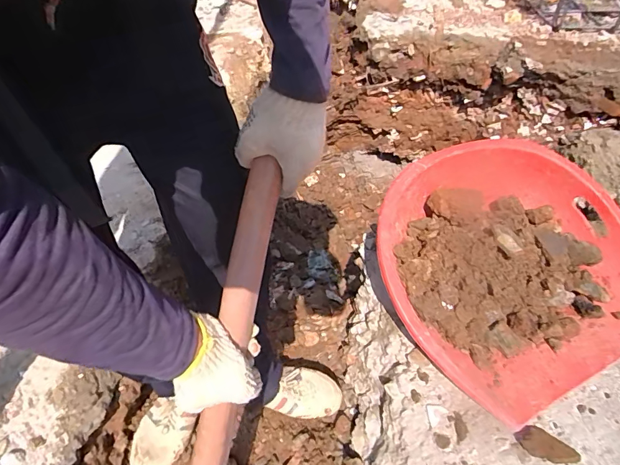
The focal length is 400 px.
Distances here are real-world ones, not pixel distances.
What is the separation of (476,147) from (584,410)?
0.444 meters

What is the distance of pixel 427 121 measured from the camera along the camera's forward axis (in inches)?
82.29

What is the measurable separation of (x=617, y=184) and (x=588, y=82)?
2.813 feet

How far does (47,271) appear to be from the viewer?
0.864 feet

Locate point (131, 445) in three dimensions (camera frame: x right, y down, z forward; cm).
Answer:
(-30.7, 36.9, 72.6)

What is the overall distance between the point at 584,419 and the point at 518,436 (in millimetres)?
110

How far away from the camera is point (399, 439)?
0.578m

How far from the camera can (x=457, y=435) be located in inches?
21.16

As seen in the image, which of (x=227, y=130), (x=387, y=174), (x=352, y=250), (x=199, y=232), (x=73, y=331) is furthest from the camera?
(x=387, y=174)

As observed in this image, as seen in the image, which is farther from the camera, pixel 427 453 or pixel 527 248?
pixel 527 248

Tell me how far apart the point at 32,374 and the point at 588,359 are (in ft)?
2.889

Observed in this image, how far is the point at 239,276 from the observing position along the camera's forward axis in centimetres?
43.2

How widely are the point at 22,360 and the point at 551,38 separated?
213.8cm

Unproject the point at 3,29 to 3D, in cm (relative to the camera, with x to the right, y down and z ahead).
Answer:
(-25.4, -16.9, 35.7)

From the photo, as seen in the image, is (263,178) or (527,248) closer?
(263,178)

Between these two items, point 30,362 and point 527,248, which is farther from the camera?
point 30,362

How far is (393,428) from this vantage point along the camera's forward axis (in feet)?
1.953

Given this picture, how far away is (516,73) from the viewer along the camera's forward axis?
1.681m

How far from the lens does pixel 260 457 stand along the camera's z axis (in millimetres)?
763

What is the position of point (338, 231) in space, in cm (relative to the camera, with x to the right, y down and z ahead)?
(14.3, -0.5, 197.6)

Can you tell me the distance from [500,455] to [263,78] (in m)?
1.610

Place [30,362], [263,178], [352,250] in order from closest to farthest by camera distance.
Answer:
[263,178]
[30,362]
[352,250]

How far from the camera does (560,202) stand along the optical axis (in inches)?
29.50
